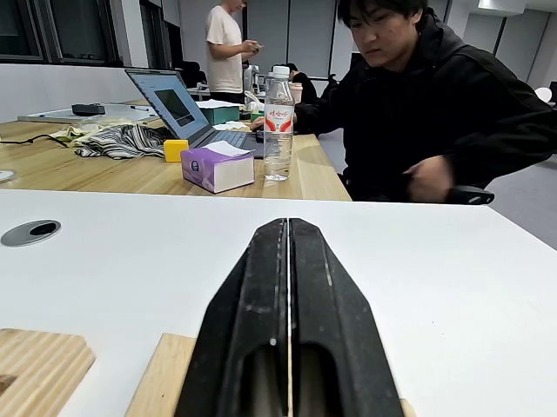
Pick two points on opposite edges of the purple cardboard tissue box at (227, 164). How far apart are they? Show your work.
Real size ~ 15.4 cm
Edge pixels: (183, 176), (253, 158)
Size in the image = sqrt((253 - 183)**2 + (176 - 158)**2) = 72 px
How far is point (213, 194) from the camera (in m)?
0.499
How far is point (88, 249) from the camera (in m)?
0.309
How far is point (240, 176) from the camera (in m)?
0.521
